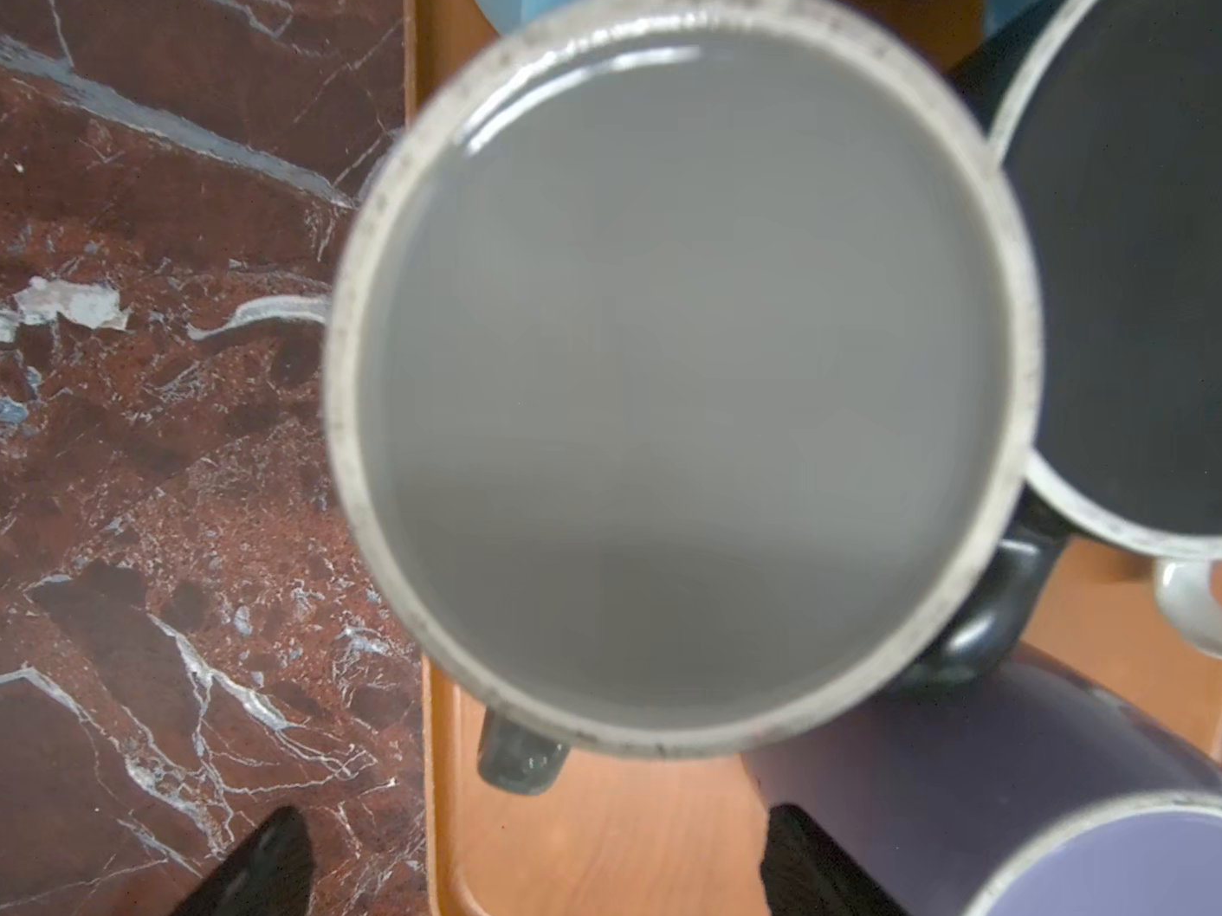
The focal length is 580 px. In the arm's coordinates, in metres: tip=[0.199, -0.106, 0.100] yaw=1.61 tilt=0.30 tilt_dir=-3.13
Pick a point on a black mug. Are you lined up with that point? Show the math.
Black mug: at (1193, 261)
Spot straight below the gripper: (527, 627)
Gap right in the picture ≈ 0.087 m
Gap up in the picture ≈ 0.084 m
Picture right, in the arm's axes = (cos(yaw), sin(yaw)) = (cos(1.61), sin(1.61)) = (-0.039, 0.999)
Picture up, in the arm's axes = (-sin(yaw), cos(yaw)) = (-0.999, -0.039)
Move = gap right × picture right + gap up × picture up = 0.087 × (-0.039, 0.999) + 0.084 × (-0.999, -0.039) = (-0.087, 0.084) m
New position = tip + move = (0.199, -0.106) + (-0.087, 0.084) = (0.112, -0.022) m
Distance to move = √((-0.087)² + 0.084²) = 0.121 m
Lined up (within 0.02 m)? 0.121 ≥ 0.02, so no
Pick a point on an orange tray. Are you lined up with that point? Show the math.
Orange tray: at (608, 891)
Spot straight below the gripper: (527, 627)
Gap right in the picture ≈ 0.028 m
Gap up in the picture ≈ -0.089 m
Picture right, in the arm's axes = (cos(yaw), sin(yaw)) = (cos(1.61), sin(1.61)) = (-0.039, 0.999)
Picture up, in the arm's axes = (-sin(yaw), cos(yaw)) = (-0.999, -0.039)
Move = gap right × picture right + gap up × picture up = 0.028 × (-0.039, 0.999) + (-0.089) × (-0.999, -0.039) = (0.088, 0.031) m
New position = tip + move = (0.199, -0.106) + (0.088, 0.031) = (0.287, -0.075) m
Distance to move = √(0.088² + 0.031²) = 0.093 m
Lined up (within 0.02 m)? 0.093 ≥ 0.02, so no
